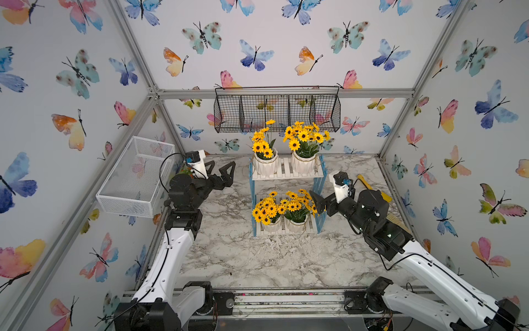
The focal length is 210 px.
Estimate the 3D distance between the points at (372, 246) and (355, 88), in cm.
73.5
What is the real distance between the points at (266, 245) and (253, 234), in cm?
7.0
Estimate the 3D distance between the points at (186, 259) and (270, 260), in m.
0.345
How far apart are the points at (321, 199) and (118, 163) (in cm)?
64.8
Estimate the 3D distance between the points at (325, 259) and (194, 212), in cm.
57.1
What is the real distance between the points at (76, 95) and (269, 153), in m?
0.597
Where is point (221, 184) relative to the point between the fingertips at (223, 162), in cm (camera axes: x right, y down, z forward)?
0.8, 7.6, -6.8
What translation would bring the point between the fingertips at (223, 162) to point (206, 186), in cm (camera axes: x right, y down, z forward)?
-3.3, 8.2, -8.9
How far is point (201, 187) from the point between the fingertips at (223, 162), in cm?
13.8
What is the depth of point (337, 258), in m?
0.860
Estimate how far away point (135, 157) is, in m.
0.808
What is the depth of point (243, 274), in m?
0.821
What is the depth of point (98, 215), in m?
0.681
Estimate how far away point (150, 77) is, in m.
0.892
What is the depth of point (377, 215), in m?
0.499
